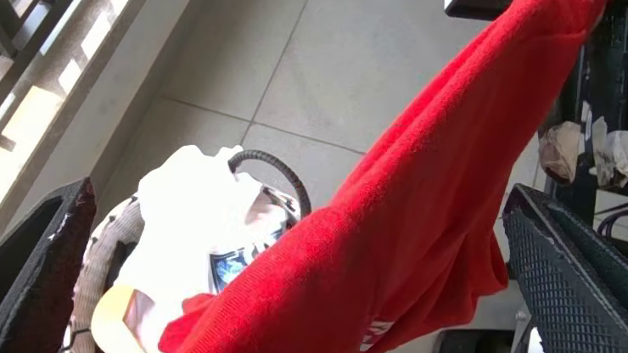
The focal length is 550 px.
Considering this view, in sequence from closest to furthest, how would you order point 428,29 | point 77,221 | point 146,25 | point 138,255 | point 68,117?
point 77,221 → point 138,255 → point 68,117 → point 146,25 → point 428,29

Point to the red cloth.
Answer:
(387, 247)

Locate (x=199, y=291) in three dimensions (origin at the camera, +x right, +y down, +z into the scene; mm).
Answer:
(-151, 151, 703)

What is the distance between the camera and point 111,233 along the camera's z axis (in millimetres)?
765

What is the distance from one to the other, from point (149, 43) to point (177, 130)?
19.6 cm

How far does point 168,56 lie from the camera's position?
4.268ft

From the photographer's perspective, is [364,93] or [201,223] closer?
[201,223]

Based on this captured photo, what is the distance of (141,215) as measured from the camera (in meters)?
0.78

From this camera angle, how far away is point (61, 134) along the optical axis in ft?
3.12

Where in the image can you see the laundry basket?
(90,282)

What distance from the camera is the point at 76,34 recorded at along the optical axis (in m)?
1.01

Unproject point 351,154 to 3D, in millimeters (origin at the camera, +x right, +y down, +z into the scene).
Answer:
(78, -46, 1225)

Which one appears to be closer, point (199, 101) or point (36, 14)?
point (36, 14)

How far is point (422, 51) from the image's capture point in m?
1.37

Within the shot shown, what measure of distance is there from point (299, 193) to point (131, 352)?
302 mm

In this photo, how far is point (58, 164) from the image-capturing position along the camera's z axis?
3.191 ft

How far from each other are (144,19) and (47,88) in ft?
0.92

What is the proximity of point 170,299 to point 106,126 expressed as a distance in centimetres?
53.0

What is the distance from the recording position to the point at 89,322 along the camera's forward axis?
0.71 meters
